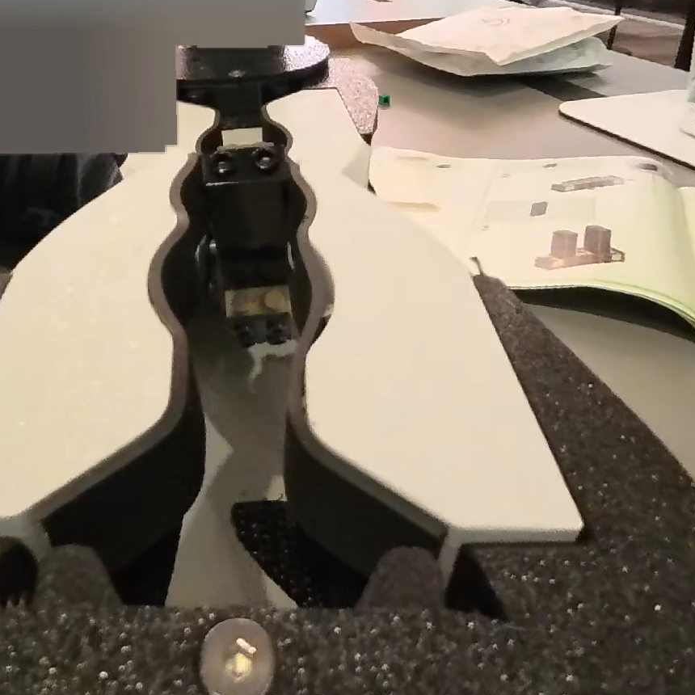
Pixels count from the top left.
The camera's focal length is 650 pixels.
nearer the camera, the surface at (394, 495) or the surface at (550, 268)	surface at (394, 495)
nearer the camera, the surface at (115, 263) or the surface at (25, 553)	surface at (25, 553)
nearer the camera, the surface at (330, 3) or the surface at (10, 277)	surface at (10, 277)
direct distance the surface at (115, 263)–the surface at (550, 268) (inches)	10.2
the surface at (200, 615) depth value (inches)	2.2
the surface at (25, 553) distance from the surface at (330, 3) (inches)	38.2
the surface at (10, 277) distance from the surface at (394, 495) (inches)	2.4
